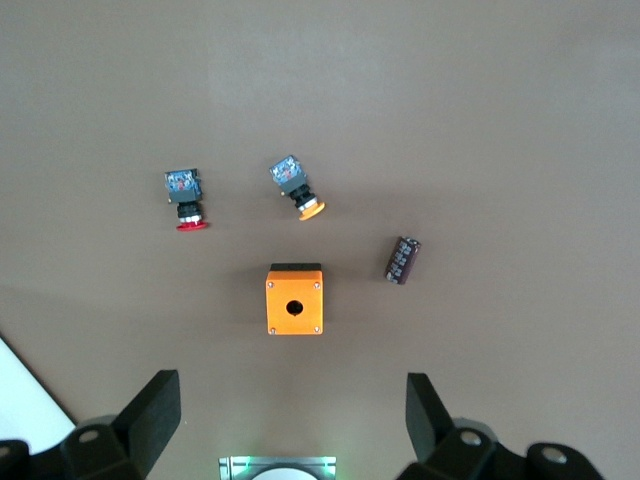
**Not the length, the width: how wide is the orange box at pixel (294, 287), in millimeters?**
approximately 72 mm

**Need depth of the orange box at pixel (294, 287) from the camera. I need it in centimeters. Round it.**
approximately 49 cm

